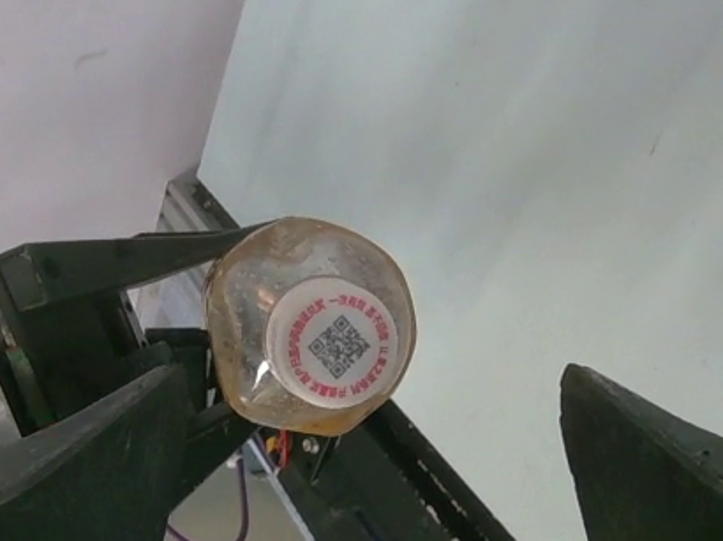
the surface at (506, 536) z distance from camera = 16 inches
measured depth of the surface at (454, 508) = 18 inches
the surface at (337, 379) depth from viewpoint = 8 inches
